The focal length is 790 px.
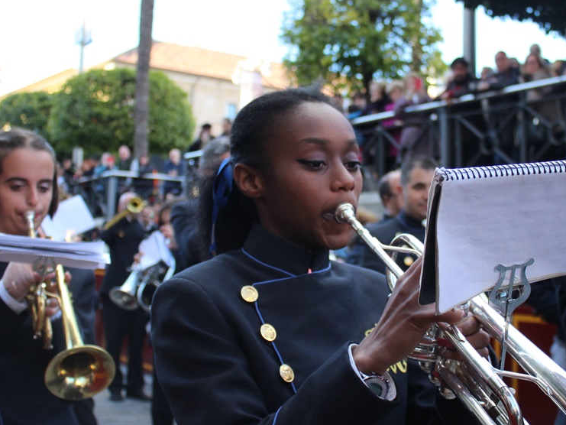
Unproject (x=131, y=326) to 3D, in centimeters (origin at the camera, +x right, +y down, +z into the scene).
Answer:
(-169, 127, 892)

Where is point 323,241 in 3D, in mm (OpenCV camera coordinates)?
(108, 78, 2092)

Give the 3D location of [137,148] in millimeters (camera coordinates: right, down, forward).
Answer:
(-3320, -1456, 18118)

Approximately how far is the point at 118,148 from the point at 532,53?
15488 mm

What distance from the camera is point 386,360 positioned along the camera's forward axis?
1.66m

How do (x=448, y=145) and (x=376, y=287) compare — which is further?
(x=448, y=145)

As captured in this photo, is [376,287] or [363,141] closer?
[376,287]

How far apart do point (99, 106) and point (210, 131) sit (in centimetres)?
784

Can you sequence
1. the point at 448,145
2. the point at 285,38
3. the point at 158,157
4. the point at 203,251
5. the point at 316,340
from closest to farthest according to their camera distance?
the point at 316,340, the point at 203,251, the point at 448,145, the point at 285,38, the point at 158,157

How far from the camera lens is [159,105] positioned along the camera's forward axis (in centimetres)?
2291

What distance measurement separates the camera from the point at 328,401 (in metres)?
1.67

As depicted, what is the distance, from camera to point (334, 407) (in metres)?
1.67

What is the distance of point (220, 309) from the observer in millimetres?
1965

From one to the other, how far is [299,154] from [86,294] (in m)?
1.80

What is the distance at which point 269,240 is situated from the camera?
2148mm

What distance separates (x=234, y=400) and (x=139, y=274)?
666 cm

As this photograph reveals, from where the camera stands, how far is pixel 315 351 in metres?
2.03

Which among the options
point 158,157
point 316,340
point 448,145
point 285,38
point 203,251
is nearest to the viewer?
point 316,340

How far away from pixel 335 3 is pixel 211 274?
27.1 ft

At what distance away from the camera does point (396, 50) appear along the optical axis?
10008 millimetres

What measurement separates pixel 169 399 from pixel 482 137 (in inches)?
255

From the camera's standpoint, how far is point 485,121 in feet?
26.7

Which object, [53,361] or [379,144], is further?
[379,144]
